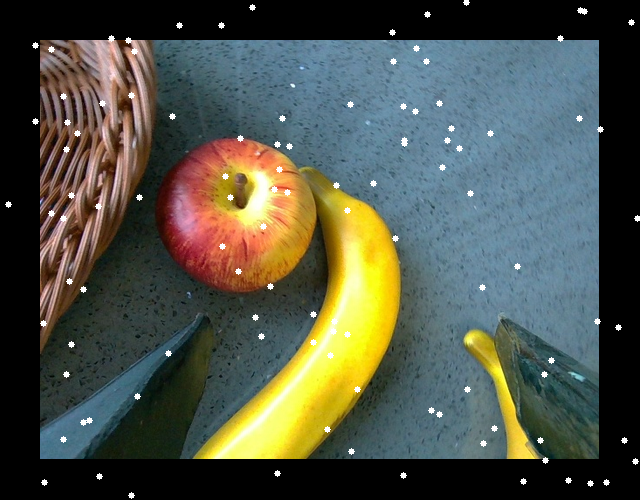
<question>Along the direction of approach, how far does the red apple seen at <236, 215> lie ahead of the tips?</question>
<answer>58 millimeters ahead.</answer>
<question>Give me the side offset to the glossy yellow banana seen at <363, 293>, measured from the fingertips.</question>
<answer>Around 14 millimeters to the right.</answer>
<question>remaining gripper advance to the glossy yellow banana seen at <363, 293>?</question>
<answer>Approximately 63 millimeters.</answer>
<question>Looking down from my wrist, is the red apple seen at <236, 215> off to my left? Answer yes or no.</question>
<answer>yes</answer>
